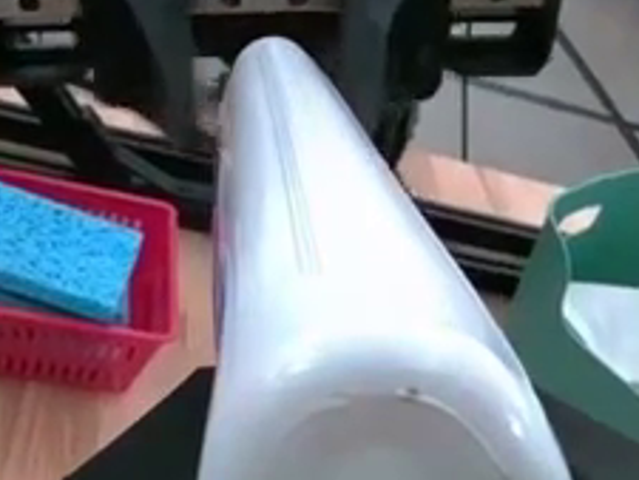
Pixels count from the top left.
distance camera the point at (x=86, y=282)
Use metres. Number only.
0.443
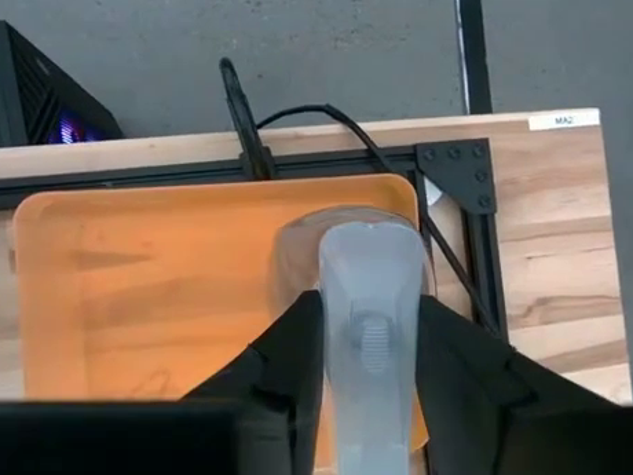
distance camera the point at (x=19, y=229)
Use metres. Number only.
0.279
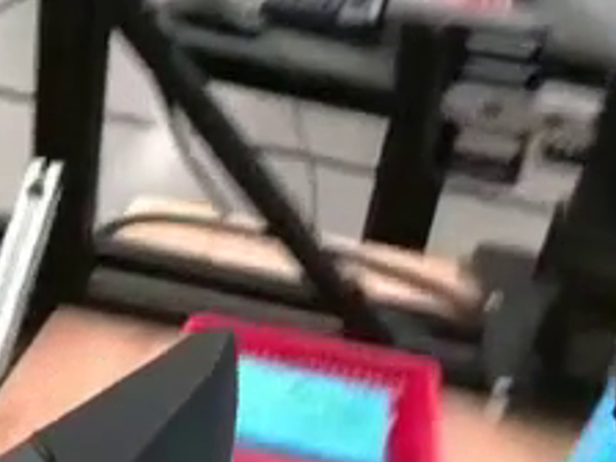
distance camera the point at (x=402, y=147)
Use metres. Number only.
1.064
